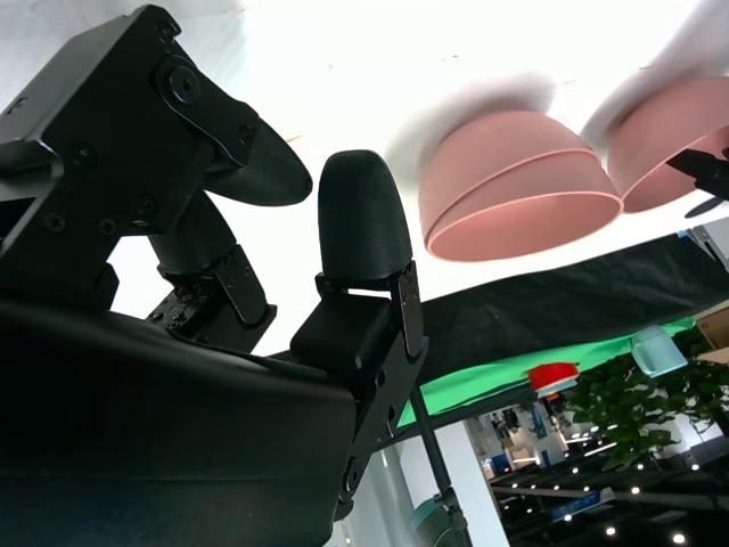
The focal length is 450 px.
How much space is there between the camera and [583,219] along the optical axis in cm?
31.3

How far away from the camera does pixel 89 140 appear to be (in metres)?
0.065

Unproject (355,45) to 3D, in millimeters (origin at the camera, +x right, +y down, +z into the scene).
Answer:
(-6, -110, 213)

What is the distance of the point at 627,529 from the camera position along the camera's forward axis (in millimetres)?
4180

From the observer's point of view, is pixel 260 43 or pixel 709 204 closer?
pixel 260 43

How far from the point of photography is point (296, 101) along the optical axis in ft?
0.767

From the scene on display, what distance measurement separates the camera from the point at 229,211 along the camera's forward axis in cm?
30.0

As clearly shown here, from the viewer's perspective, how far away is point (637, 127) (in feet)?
1.032

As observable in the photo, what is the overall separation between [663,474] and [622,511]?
522 mm

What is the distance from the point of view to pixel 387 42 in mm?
217

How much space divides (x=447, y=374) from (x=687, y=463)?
4491 millimetres

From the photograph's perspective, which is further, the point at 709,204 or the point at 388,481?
the point at 388,481

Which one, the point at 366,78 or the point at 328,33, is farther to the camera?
the point at 366,78

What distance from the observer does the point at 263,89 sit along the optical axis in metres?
0.220

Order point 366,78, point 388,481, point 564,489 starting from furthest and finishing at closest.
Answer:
point 564,489 → point 388,481 → point 366,78

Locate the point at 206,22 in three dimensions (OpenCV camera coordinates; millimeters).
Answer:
(-66, -104, 181)

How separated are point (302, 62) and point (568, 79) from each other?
0.176 meters

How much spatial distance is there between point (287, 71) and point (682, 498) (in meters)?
5.225

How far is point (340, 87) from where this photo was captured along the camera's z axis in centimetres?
23.3

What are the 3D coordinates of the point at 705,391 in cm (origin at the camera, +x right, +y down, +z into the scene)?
(260.0, 88.3, 341.2)

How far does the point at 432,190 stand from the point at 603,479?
517.7 cm

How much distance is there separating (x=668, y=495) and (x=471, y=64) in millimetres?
5169

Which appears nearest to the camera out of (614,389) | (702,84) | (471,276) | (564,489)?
(702,84)
